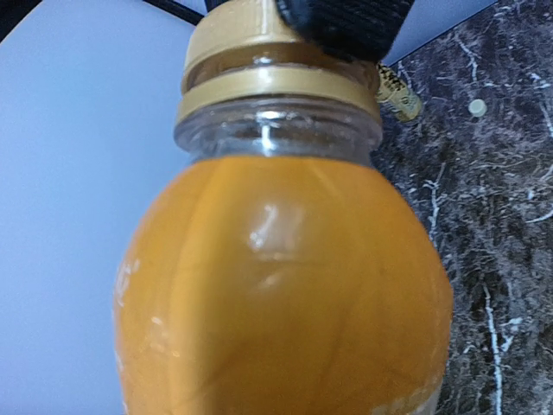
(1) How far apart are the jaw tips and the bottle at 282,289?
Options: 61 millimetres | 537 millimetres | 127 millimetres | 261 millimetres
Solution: 61 millimetres
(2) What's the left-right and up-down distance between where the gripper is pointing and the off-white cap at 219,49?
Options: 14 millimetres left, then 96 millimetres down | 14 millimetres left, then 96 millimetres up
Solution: 14 millimetres left, then 96 millimetres up
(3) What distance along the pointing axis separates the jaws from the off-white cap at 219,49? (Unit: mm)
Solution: 11 millimetres.
